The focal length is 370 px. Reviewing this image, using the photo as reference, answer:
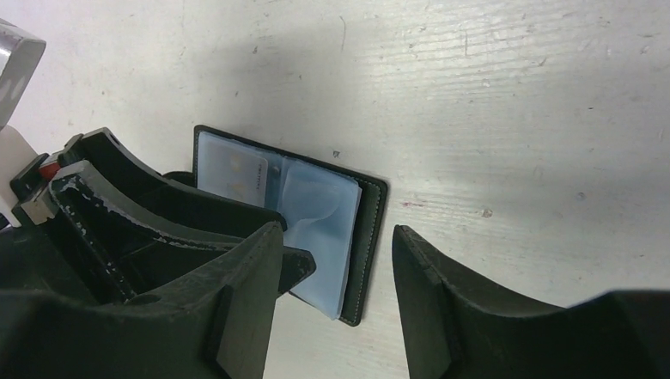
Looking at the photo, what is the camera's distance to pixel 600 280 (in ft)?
0.578

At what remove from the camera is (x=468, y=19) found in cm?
17.6

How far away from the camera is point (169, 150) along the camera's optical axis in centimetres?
30.9

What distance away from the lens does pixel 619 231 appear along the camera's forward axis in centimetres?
16.7

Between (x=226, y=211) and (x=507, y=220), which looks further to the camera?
(x=226, y=211)

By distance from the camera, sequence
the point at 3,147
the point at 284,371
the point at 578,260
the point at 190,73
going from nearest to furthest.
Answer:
the point at 3,147 < the point at 578,260 < the point at 190,73 < the point at 284,371

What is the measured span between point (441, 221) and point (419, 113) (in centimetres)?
6.2

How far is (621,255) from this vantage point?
0.169m

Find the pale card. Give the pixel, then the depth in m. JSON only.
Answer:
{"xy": [234, 175], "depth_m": 0.270}

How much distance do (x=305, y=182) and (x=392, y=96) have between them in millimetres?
76

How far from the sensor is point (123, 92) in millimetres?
320

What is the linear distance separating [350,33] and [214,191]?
156 mm

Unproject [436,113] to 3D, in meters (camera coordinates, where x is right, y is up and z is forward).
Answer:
(0.054, 0.040, 0.195)

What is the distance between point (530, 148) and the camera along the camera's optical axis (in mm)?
177

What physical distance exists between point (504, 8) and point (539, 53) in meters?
0.027

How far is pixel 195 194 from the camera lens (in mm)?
220

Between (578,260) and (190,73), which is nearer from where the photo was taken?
(578,260)

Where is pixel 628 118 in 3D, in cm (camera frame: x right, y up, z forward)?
(12.6, 3.1, 15.5)
